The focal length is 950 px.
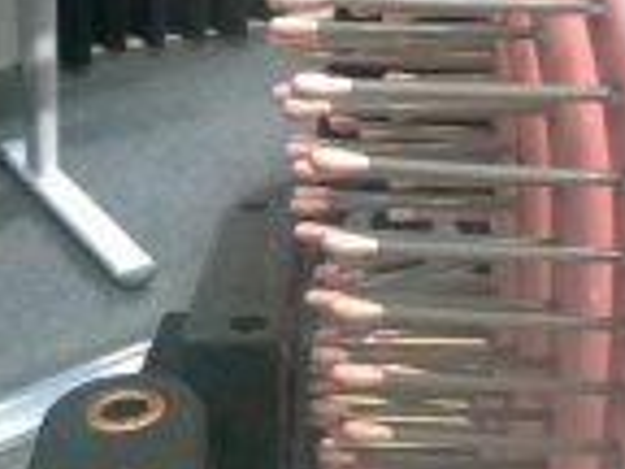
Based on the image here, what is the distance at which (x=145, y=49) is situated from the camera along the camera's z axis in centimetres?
241.1

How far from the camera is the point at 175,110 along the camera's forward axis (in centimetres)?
215.0

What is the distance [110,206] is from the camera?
178.5cm

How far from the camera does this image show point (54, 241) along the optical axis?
1672 mm

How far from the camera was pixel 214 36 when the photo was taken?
252.5cm

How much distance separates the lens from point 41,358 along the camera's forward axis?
1422 millimetres
